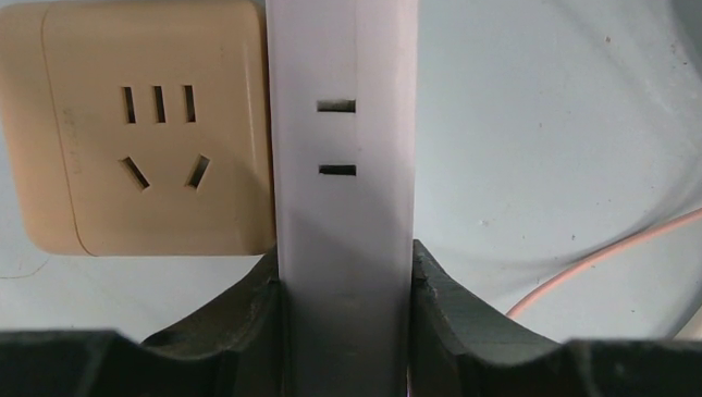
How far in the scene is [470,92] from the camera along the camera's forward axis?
0.163 metres

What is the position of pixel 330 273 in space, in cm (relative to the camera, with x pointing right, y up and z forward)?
(-0.4, -1.6, 10.2)

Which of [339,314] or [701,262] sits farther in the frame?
[701,262]

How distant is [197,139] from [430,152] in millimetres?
98

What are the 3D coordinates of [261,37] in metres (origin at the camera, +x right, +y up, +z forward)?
(-0.018, 0.032, 0.092)

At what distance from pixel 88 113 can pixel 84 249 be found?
0.030 meters

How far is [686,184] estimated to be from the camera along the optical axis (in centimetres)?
15.6

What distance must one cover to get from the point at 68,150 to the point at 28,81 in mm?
15

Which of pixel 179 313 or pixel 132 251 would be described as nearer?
pixel 132 251

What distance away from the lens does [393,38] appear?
8.8cm

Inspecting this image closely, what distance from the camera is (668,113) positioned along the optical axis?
151mm

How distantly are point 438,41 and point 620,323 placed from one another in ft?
0.409

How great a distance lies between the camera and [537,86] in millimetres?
158

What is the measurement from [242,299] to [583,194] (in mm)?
127

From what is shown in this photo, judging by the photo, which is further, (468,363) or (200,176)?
(200,176)

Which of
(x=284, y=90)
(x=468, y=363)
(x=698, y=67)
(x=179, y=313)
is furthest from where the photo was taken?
(x=179, y=313)

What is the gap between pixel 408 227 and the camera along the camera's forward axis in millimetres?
101

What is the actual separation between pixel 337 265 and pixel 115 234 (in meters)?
0.048

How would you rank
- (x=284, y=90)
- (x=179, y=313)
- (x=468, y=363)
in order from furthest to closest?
(x=179, y=313), (x=284, y=90), (x=468, y=363)

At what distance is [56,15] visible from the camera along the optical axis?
3.54 inches

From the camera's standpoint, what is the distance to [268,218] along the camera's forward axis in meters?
0.101

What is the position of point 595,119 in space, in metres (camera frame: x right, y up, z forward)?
(0.083, 0.027, 0.157)

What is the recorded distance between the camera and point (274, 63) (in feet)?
0.297
